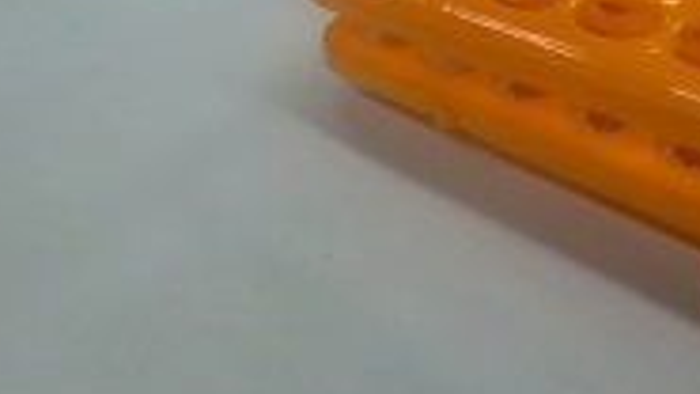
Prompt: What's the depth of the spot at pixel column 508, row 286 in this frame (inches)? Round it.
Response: 8

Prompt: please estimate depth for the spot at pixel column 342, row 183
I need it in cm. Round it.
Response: 23

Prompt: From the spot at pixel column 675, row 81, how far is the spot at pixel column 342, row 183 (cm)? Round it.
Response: 9

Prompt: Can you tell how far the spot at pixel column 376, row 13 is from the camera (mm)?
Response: 216

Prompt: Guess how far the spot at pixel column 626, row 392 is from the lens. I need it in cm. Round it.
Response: 18

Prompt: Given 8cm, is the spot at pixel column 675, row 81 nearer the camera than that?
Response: No

